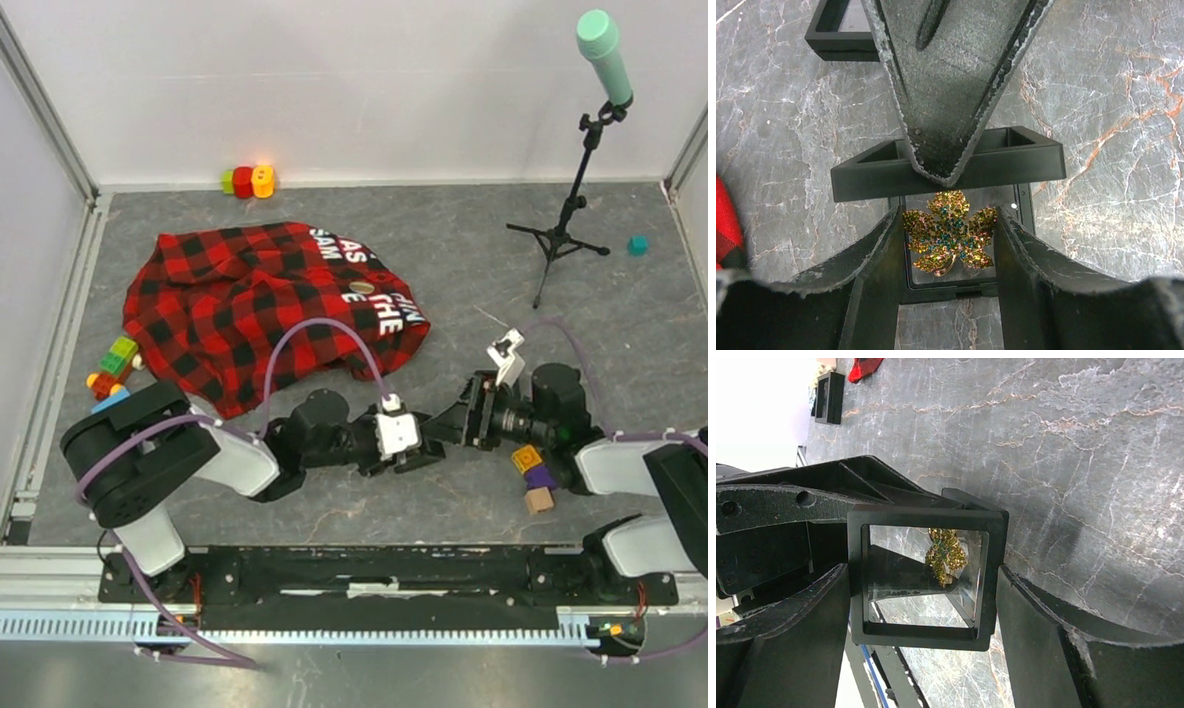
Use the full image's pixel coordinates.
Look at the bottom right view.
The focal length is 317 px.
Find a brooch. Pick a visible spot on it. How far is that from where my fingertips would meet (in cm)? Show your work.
Where the fingertips would meet: at (924, 569), depth: about 15.0 cm
Brooch: at (946, 553), depth: about 15.5 cm
Ahead = object depth - fingertip depth = 15.5 - 15.0 = 0.5 cm
Right of the fingertips: about 1.1 cm
Down from the fingertips: about -0.7 cm
Total distance = sqrt(ahead^2 + right^2 + down^2) = sqrt(0.5^2 + 1.1^2 + (-0.7)^2) = 1.4 cm
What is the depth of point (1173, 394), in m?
0.11
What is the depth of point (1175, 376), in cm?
11.3
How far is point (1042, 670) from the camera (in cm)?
8.6
